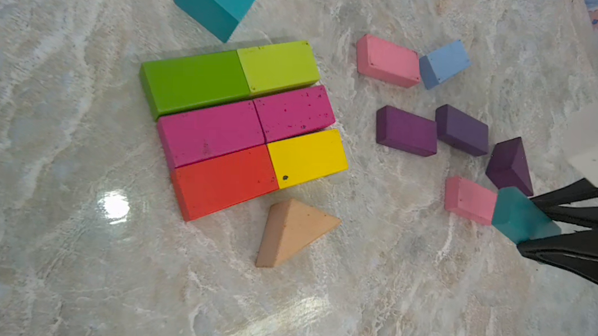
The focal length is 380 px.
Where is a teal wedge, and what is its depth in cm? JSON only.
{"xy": [220, 2], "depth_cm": 23.5}
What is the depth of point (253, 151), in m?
0.243
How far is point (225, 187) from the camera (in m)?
0.229
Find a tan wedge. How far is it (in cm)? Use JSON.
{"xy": [291, 233], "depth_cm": 23.1}
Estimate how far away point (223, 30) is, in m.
0.252
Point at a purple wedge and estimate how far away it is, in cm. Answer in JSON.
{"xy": [510, 167], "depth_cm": 36.9}
